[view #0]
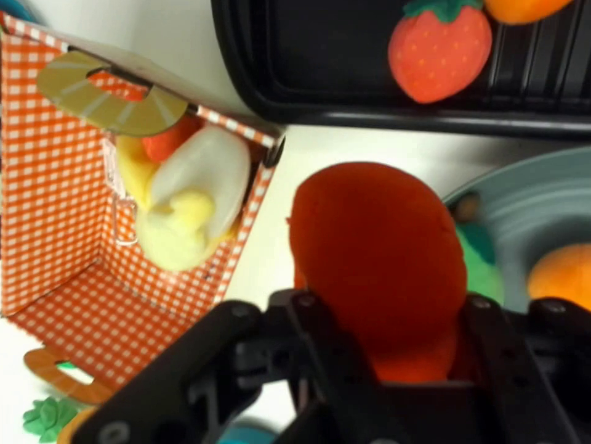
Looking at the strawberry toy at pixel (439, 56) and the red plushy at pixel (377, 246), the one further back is the strawberry toy.
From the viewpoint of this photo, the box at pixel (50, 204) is 35.7 centimeters away.
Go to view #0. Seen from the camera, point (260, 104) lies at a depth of 29.9 centimeters.
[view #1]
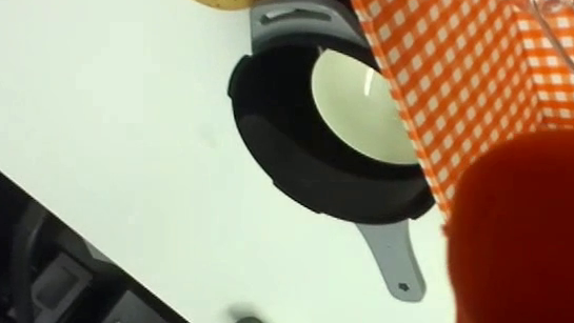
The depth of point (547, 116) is 41.4 centimeters.
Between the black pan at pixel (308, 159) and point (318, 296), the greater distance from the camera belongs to point (318, 296).
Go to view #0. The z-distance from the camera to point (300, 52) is 29.6 centimeters.
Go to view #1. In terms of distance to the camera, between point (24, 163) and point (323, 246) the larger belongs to point (24, 163).
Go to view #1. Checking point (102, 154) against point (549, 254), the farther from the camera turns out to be point (102, 154).
